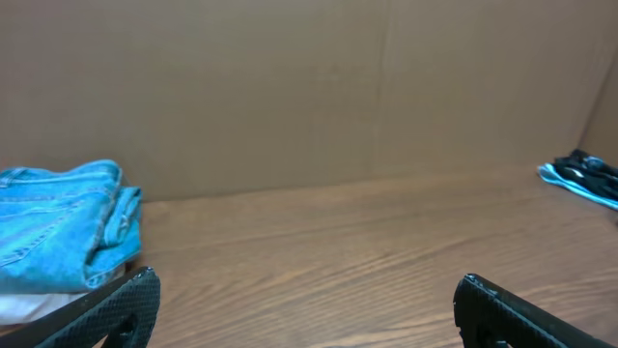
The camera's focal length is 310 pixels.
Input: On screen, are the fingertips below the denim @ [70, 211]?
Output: yes
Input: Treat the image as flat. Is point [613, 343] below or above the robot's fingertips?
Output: below
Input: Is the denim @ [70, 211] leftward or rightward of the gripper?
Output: left
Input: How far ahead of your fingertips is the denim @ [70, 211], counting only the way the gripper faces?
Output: about 276 mm
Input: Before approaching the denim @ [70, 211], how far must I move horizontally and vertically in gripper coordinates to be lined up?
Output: 318 mm to the left, then 152 mm down
